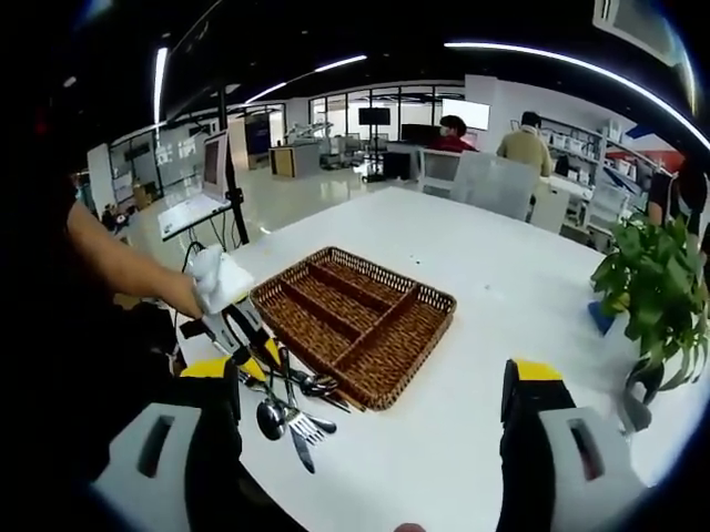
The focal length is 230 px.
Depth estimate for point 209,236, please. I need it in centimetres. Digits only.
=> 267.4
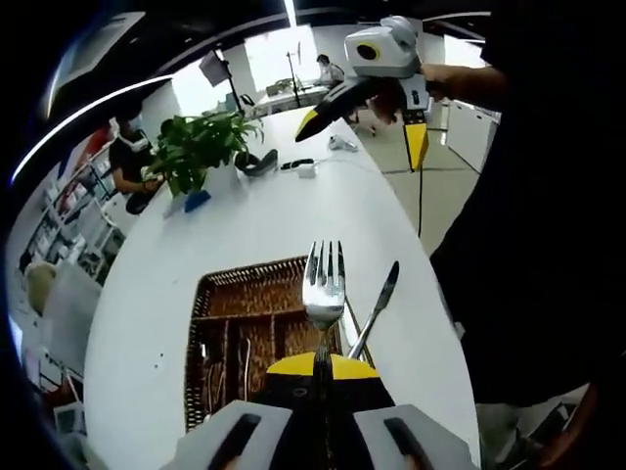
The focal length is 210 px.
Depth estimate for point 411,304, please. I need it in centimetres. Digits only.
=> 32.6
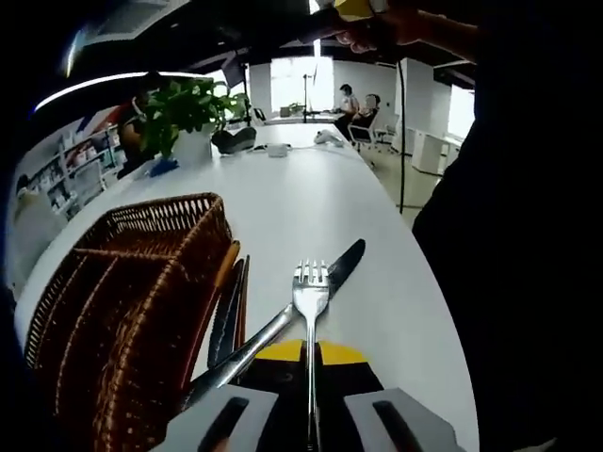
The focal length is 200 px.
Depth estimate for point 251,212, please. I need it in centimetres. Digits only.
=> 25.8
